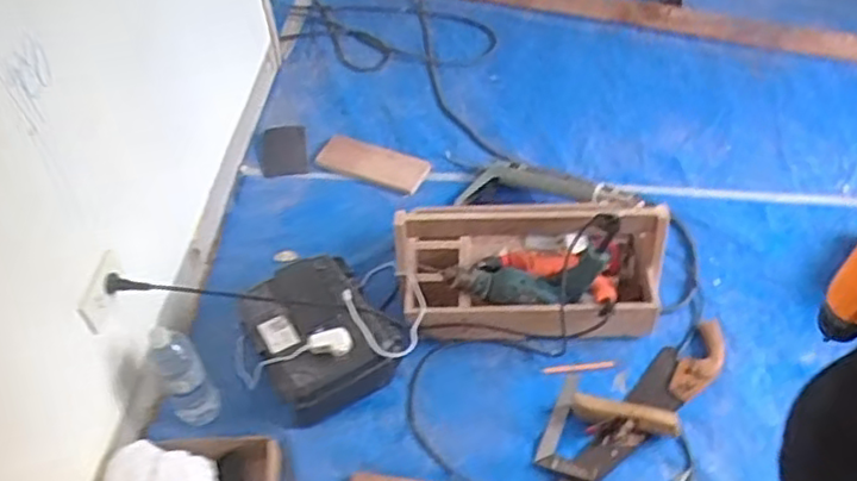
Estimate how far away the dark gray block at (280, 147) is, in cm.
183.8
